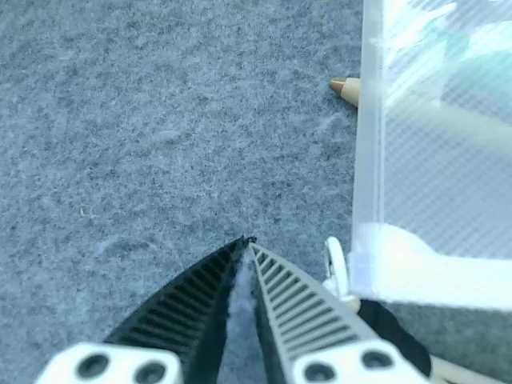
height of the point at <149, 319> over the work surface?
5.1 cm
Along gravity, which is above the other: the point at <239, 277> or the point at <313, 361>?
The point at <313, 361>
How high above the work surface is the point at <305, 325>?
4.3 cm
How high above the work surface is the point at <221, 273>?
2.6 cm
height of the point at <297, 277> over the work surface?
2.8 cm
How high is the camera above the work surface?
13.6 cm
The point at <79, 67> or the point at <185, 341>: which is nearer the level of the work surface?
The point at <79, 67>
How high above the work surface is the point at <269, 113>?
0.0 cm
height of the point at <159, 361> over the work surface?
6.6 cm
